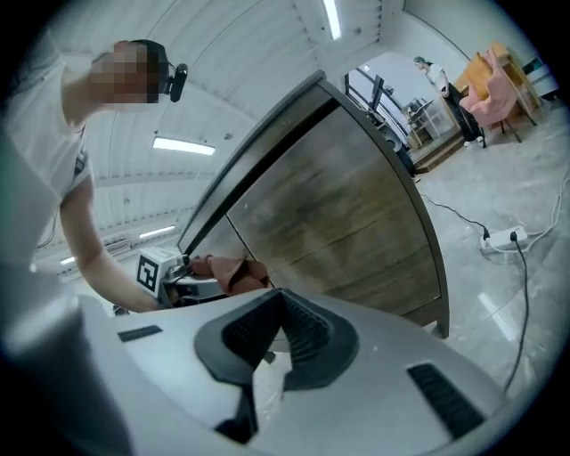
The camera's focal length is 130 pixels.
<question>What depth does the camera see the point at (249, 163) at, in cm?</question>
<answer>28.3 cm</answer>
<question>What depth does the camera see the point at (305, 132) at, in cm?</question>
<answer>22.5 cm</answer>
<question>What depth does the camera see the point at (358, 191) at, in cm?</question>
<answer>21.8 cm</answer>
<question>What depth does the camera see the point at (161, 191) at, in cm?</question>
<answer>253.5 cm</answer>
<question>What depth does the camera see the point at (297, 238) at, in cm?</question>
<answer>28.8 cm</answer>
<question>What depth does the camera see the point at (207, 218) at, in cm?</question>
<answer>38.1 cm</answer>
